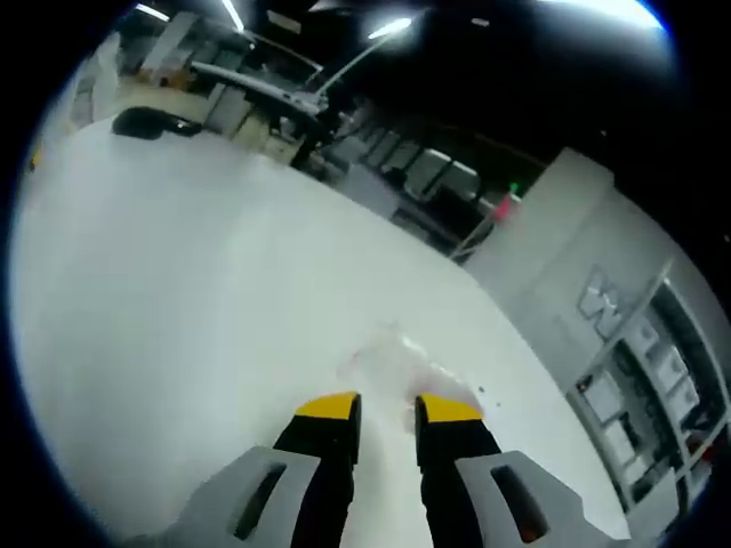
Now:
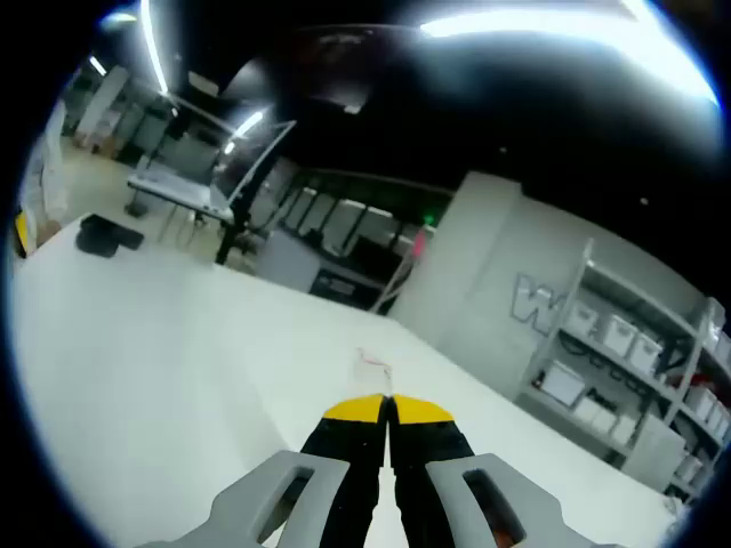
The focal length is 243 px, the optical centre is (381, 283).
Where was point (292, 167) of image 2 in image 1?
[378, 108]
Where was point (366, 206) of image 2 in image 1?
[451, 159]
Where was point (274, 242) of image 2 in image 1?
[354, 174]
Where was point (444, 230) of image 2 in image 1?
[530, 202]
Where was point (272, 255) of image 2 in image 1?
[350, 183]
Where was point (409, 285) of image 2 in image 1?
[486, 246]
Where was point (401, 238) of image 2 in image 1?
[482, 200]
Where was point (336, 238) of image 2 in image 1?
[417, 182]
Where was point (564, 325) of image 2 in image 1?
[627, 337]
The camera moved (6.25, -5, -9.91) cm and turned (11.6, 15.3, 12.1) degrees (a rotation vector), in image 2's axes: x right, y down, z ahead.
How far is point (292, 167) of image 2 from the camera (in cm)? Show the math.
Match in image 1: (378, 108)
Lens distortion: too large to triangulate
Estimated depth ≈ 489.7 cm
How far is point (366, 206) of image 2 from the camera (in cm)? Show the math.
Match in image 1: (451, 159)
Lens distortion: too large to triangulate
Estimated depth ≈ 422.8 cm
